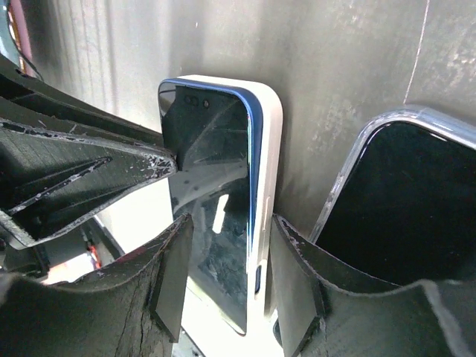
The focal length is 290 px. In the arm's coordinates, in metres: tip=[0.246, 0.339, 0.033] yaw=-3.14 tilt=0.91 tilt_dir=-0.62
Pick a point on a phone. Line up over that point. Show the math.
Phone: at (222, 123)
Where the gripper would land: (230, 220)
Offset right in the image ≈ 0.000 m
Offset up in the image ≈ 0.050 m
Image right, in the arm's axes = (cos(yaw), sin(yaw)) = (cos(-3.14), sin(-3.14)) = (-1.000, -0.002)
Image up, in the arm's axes = (-sin(yaw), cos(yaw)) = (0.002, -1.000)
Move = offset right × image right + offset up × image up = 0.000 × (-1.000, -0.002) + 0.050 × (0.002, -1.000) = (0.000, -0.050) m
New position = tip + move = (0.246, 0.339) + (0.000, -0.050) = (0.246, 0.289) m
Length of the move = √(0.000² + (-0.050)²) = 0.050 m
Lined up before moving (within 0.02 m)? 0.050 ≥ 0.02, so no
